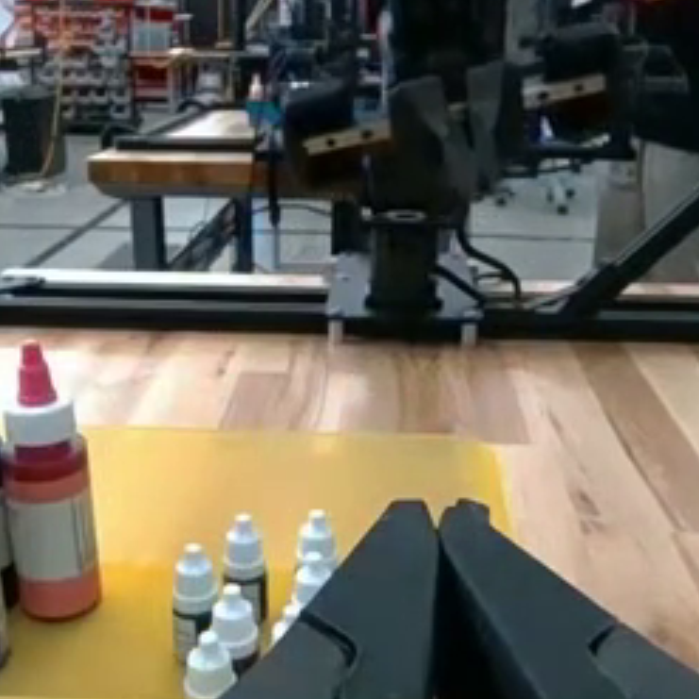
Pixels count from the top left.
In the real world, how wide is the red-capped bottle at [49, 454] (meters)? 0.033
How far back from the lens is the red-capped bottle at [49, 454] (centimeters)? 36.0
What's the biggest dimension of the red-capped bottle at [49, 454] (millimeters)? 116
